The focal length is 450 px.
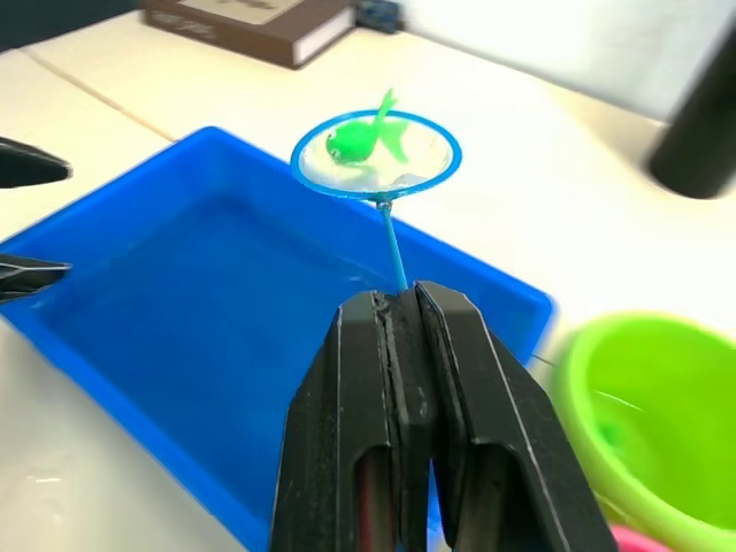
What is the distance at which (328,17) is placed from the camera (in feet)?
2.003

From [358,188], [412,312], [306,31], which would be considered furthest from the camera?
[306,31]

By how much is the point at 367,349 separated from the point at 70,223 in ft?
0.963

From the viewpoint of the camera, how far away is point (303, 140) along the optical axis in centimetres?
22.5

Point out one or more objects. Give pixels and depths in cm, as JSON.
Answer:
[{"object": "green toy fish", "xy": [366, 138], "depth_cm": 20.6}]

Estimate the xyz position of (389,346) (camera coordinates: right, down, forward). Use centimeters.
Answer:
(0.3, 1.2, 7.0)

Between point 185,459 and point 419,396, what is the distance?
170 millimetres

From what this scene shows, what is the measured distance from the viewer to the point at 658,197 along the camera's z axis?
1.471 ft

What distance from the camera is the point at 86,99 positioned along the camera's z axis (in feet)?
1.667

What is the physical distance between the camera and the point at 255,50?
0.588m

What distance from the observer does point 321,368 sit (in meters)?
0.067

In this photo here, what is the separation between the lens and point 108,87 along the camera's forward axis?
1.725 ft

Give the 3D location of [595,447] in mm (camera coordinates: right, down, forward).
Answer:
(96, 74, 188)

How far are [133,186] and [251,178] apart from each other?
0.085 metres

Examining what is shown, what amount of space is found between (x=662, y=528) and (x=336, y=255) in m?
0.247

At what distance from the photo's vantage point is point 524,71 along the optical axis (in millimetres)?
621

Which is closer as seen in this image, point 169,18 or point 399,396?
point 399,396

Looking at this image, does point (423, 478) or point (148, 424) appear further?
point (148, 424)
